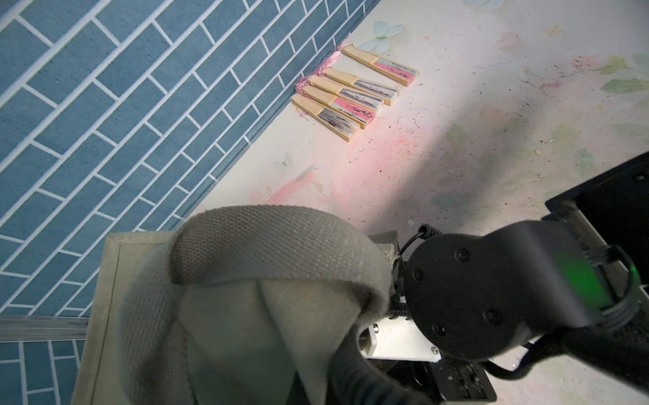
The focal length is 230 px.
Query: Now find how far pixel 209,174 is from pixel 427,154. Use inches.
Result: Around 18.6in.
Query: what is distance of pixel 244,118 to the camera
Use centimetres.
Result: Depth: 53.4cm.
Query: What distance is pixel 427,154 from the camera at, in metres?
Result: Close to 0.394m.
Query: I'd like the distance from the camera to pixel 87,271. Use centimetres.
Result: 46.4cm, roughly.
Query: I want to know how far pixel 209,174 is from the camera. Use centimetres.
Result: Pixel 209,174 sits about 54.1cm away.
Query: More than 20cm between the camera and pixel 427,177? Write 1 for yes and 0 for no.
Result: 1
